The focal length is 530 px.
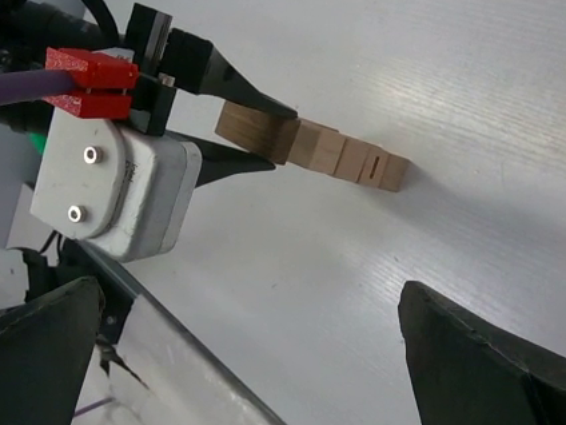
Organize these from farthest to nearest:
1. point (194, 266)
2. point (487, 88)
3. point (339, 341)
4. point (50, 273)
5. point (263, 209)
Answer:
1. point (50, 273)
2. point (194, 266)
3. point (263, 209)
4. point (339, 341)
5. point (487, 88)

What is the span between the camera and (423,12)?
44.4cm

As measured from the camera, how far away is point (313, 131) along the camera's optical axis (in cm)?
35.3

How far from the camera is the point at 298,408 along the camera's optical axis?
49.4cm

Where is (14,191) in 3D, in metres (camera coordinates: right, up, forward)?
(-0.480, 0.037, 0.919)

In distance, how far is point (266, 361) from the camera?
0.525m

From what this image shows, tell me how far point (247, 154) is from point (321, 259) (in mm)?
212

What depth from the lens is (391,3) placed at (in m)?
0.464

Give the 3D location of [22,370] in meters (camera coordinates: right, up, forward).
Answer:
(-0.052, -0.032, 0.102)

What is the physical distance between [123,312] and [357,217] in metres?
0.367

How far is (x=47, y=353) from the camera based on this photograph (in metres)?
0.113

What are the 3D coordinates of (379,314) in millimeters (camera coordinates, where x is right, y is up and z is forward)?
(82, -87, 447)

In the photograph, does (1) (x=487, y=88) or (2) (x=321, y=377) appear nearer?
(1) (x=487, y=88)

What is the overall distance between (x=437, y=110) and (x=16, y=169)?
2.491ft

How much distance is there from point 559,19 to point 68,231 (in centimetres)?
36.5

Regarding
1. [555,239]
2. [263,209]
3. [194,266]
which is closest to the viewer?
[555,239]

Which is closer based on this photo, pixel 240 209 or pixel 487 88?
pixel 487 88

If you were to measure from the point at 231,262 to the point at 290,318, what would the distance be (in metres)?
0.099

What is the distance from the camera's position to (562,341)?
0.356 metres

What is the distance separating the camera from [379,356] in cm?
44.3

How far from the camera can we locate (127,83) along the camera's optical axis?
0.145 m

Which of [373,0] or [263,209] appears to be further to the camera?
[263,209]

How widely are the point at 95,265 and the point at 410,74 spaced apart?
0.492m
